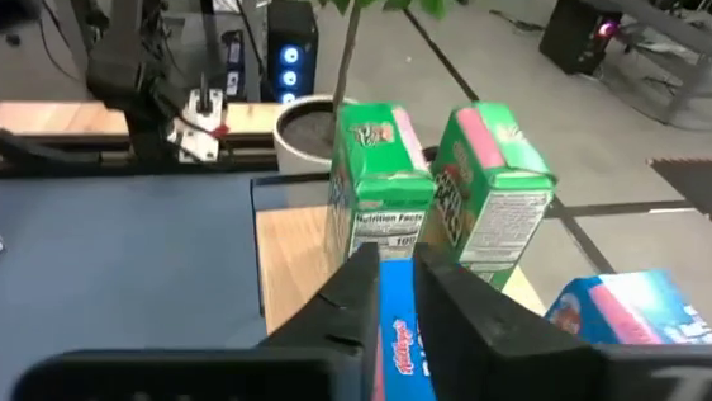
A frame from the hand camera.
### Which is at a greater distance from the camera, the blue cereal box at pixel 397,348 or the spot at pixel 432,38?
A: the spot at pixel 432,38 B: the blue cereal box at pixel 397,348
A

### I want the depth gap: how far behind the spot at pixel 200,197 is the spot at pixel 658,127?
A: 443.1 centimeters B: 203.5 centimeters
B

### Can you tell how far the shelf at pixel 294,254 is from the camera?
A: 31.0 centimeters B: 67.4 centimeters
A

